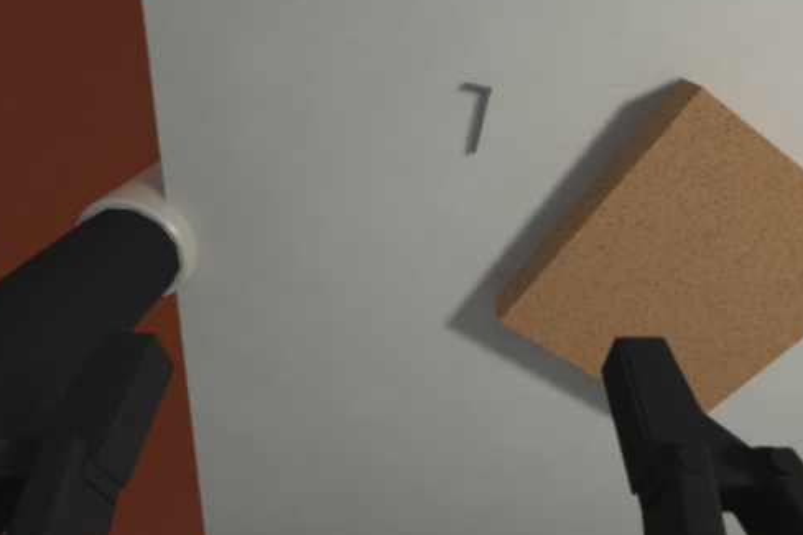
Operator: How much left-right adjustment before the fingers are lined up with the hex key @ 482,111 in mm?
Robot: 45 millimetres right
Operator: side-to-side offset of the spot at 83,285 from fingertips
Measure in mm.
Robot: 203 millimetres left
Operator: remaining fingertip advance to the box @ 696,252 in mm?
Robot: 219 millimetres
Operator: Say whether the arm needs to shift left or right to align with the box @ 696,252.
Robot: Right
